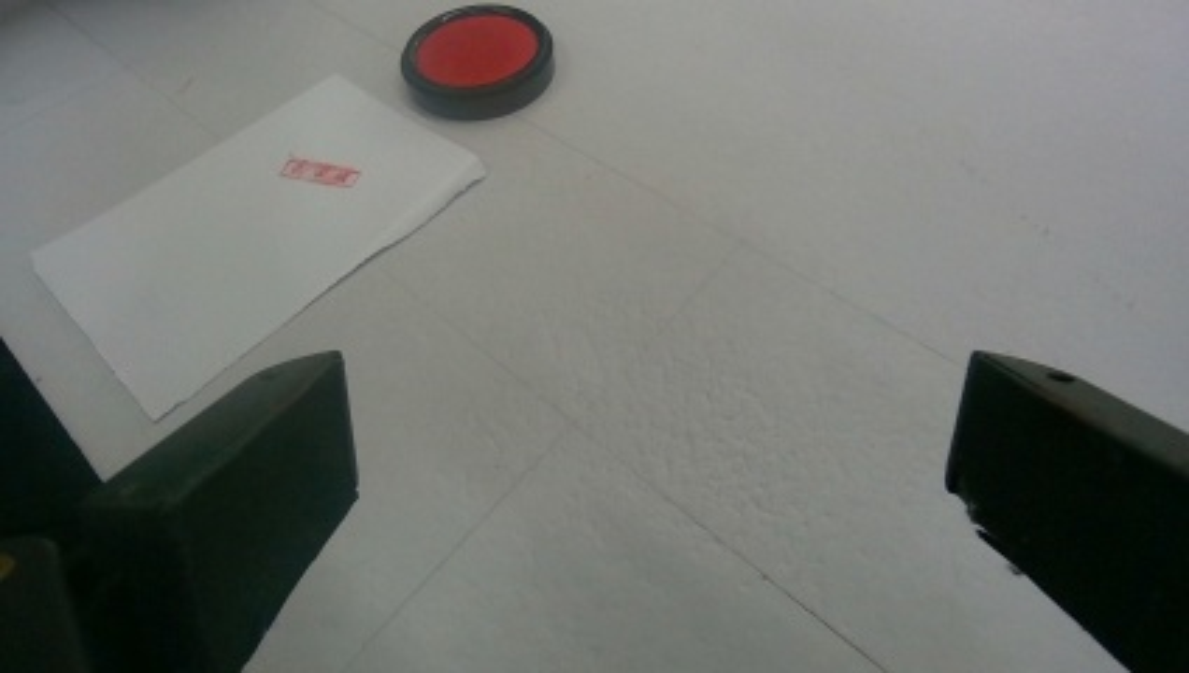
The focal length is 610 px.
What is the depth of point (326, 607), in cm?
16.5
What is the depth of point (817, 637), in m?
0.154
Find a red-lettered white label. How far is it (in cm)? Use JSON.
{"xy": [312, 172], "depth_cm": 25.5}
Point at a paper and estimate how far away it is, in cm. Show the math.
Pixel: (203, 262)
Opposite edges: (93, 338), (398, 113)
Apparent span = √((398 − 93)² + (338 − 113)²) = 379 px
Actual span ≈ 14.6 cm
Distance = focal length × actual span / apparent span = 610 × 14.6 / 379 = 23.5 cm
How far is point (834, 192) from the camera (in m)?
0.232
